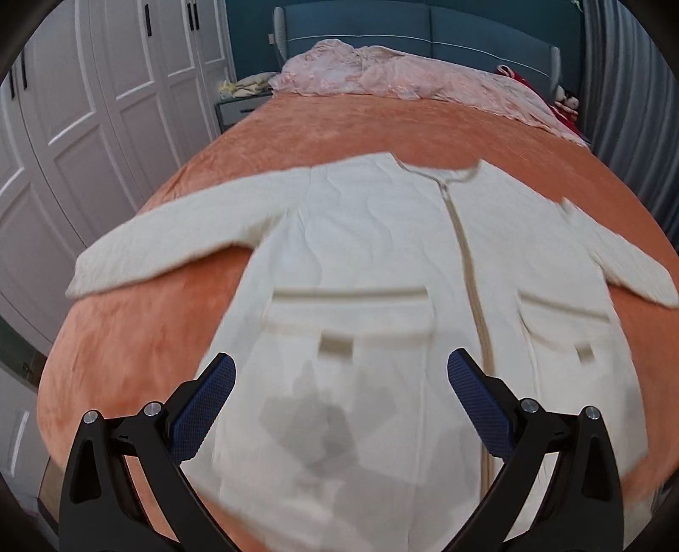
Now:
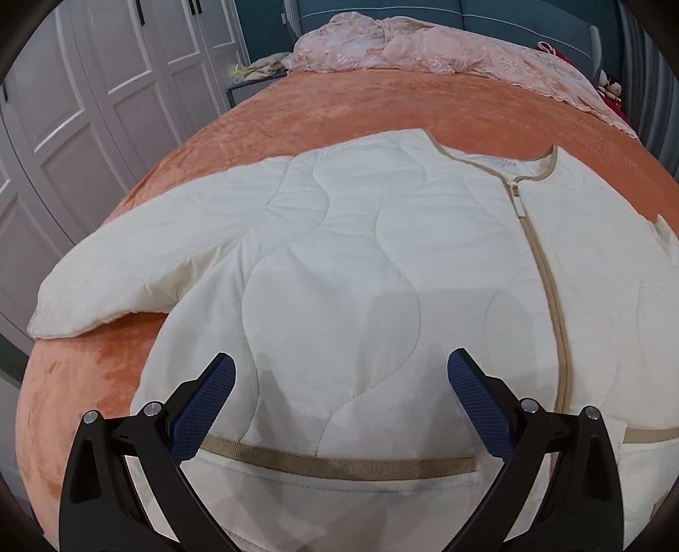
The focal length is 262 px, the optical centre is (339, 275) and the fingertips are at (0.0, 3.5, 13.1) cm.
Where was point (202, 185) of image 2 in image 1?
[240, 184]
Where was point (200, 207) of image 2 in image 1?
[242, 200]
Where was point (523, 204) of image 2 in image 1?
[448, 194]
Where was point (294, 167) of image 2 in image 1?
[314, 175]
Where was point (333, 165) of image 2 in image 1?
[340, 175]
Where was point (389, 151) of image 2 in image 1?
[370, 167]
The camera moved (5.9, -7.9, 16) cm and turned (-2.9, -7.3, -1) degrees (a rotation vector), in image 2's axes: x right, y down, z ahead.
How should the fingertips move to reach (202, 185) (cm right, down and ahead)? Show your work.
In image 1: (240, 184)
Lens distortion: too large to triangulate
Depth: about 24.6 cm
Right of the camera: about -15.1 cm
Down from the camera: about -9.9 cm
Offset = (right, down, depth) - fingertips = (-15.1, -9.9, 24.6) - (0.0, 3.5, 13.1) = (-15.1, -13.4, 11.5) cm
Would closing now pinch that exact spot? no
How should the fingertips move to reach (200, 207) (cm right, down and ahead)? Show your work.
In image 1: (242, 200)
Lens distortion: too large to triangulate
Depth: about 21.7 cm
Right of the camera: about -13.2 cm
Down from the camera: about -6.5 cm
Offset = (right, down, depth) - fingertips = (-13.2, -6.5, 21.7) - (0.0, 3.5, 13.1) = (-13.2, -10.0, 8.6) cm
Would closing now pinch that exact spot? no
